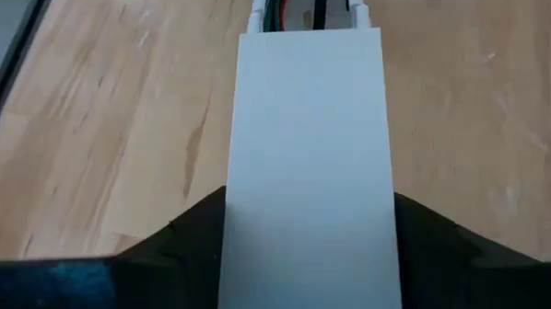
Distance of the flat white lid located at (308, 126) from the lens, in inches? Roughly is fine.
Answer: 3 inches.
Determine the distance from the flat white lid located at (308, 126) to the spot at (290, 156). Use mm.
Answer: The distance is about 11 millimetres.
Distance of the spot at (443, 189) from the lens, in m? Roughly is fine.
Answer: It's roughly 0.12 metres from the lens.
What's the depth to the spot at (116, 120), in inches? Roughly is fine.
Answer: Close to 6 inches.
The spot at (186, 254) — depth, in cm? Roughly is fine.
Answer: Its depth is about 7 centimetres.
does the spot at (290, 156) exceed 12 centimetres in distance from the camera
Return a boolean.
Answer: False
